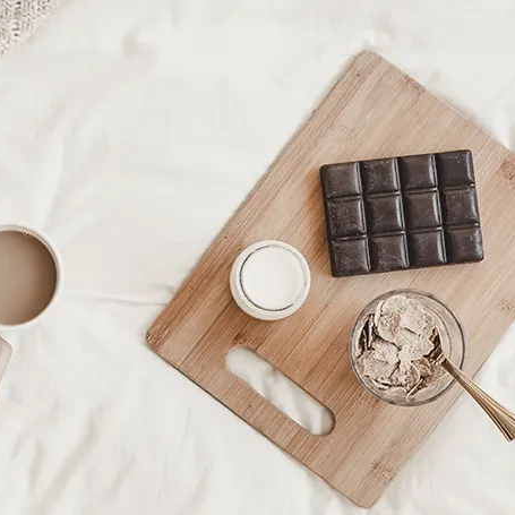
Q1. Could you estimate how far pixel (272, 36) is from the camera (millimetres)? Just the number.
A1. 1040

Q2. Less than 500 millimetres between the lens and the glass bowl seen at (445, 335)?
A2. no

Q3. How far is the glass bowl seen at (445, 335) away from the golden spoon seen at (480, 396) (millimetres)? Just the number.
A3. 72

Q4. If I'm looking through this camera, how far away is pixel (207, 426) (millimetres)? Just the number.
A4. 1020

Q5. depth from camera for the golden spoon seen at (480, 396)
In millimetres, please. Just the number.
A5. 922

Q6. So how far is pixel (489, 336) from pixel (272, 36) (millimetres)? Just the number.
A6. 309

Q7. Give me the direct distance from pixel (207, 426) to pixel (289, 430). In millimetres, please. Just the number.
A7. 67

